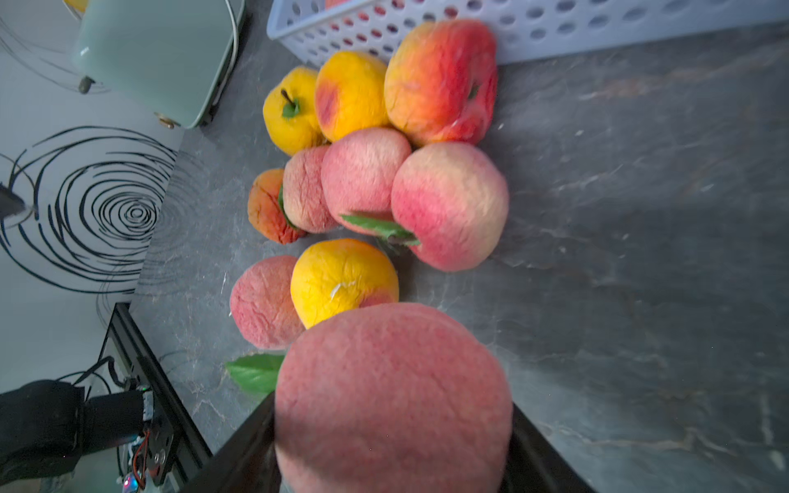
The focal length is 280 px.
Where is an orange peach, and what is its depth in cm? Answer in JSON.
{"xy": [439, 86], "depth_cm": 15.1}
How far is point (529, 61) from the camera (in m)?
0.19
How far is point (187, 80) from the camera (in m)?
0.44
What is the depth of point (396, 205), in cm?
15.0
